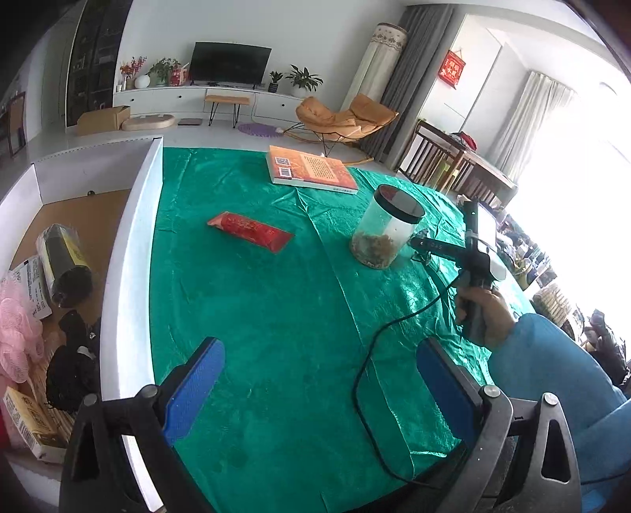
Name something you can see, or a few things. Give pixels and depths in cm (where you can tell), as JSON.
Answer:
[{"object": "jar", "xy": [385, 233], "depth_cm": 34.7}, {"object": "white box", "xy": [130, 276], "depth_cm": 16.2}, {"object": "pink mesh sponge", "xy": [16, 320]}, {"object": "black cable", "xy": [374, 340]}, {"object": "red packet", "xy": [251, 231], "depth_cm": 31.5}, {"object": "small yellow carton", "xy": [30, 426]}]

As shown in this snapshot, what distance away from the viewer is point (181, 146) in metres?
1.58

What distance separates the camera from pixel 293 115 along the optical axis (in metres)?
2.39

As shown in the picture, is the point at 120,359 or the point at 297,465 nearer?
the point at 120,359

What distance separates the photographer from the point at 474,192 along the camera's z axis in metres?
2.83

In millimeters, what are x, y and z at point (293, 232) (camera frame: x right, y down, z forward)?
(-42, -63, 389)

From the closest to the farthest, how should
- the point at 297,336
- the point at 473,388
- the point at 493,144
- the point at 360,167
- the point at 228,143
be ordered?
the point at 473,388, the point at 297,336, the point at 228,143, the point at 360,167, the point at 493,144

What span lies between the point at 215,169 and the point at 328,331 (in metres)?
0.40

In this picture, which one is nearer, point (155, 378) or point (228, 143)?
point (155, 378)

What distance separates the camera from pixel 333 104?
248.0 cm

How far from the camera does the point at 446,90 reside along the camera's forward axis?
1.79 meters

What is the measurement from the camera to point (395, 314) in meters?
0.34

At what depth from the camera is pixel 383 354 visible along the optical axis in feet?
0.93

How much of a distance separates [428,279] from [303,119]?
191.8 cm

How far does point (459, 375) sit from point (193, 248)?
0.33 meters

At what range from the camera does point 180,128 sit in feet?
5.93

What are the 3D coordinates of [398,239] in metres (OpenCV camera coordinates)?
(0.120, -0.048, 0.352)

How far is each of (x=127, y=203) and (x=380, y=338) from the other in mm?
339
